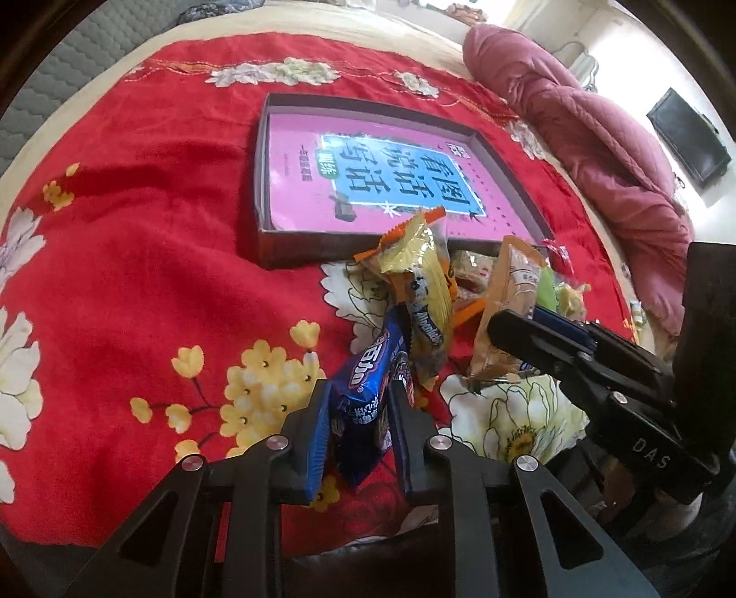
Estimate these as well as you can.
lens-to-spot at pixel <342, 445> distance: 11.6 centimetres
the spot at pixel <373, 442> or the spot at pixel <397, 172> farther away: the spot at pixel <397, 172>
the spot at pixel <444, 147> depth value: 32.6 centimetres
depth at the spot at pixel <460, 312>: 19.6 centimetres
